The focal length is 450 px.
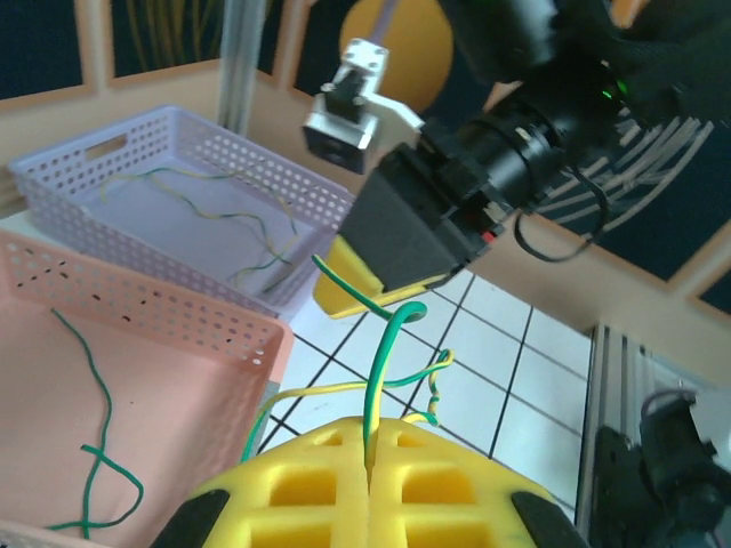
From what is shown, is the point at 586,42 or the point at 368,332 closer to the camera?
the point at 586,42

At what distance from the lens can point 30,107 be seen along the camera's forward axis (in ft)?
1.69

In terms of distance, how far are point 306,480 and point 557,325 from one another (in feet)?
2.24

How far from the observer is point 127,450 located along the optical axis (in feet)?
1.22

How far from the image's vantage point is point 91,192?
56.6cm

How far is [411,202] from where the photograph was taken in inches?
8.20

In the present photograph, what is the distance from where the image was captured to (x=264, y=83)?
0.78 metres

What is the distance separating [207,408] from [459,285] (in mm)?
404

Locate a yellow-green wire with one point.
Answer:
(248, 215)

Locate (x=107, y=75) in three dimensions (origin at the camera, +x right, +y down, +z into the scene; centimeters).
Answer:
(-33.1, -26.1, 58.0)

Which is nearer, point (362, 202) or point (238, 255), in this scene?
point (362, 202)

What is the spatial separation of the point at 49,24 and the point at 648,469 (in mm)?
760

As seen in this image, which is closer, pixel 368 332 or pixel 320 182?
pixel 368 332

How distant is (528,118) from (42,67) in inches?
21.39

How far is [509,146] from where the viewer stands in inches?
9.12

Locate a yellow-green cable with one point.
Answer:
(433,371)

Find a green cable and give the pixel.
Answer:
(384,367)

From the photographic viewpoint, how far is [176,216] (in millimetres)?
595

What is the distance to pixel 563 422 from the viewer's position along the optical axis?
544mm

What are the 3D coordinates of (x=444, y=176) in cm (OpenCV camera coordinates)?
(3.7, -4.6, 20.7)
